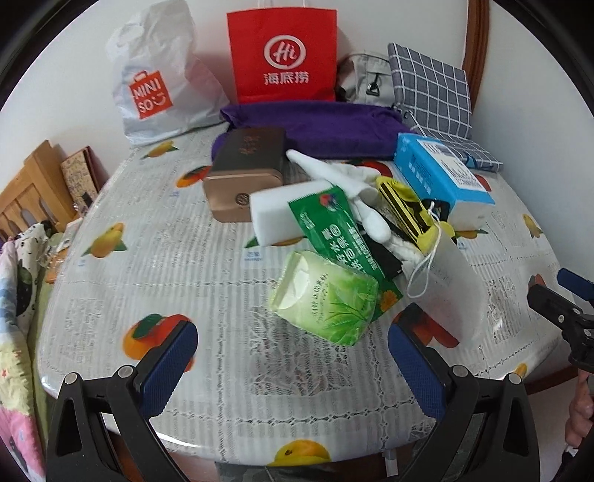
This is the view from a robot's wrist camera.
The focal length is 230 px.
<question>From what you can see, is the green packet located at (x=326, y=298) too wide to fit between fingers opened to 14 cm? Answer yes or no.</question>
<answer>no</answer>
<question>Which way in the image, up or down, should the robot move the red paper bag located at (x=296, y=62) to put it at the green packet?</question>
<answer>down</answer>
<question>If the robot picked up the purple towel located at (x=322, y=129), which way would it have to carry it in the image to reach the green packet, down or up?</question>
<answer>down</answer>
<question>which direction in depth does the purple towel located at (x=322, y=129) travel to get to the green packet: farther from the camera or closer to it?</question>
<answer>closer</answer>
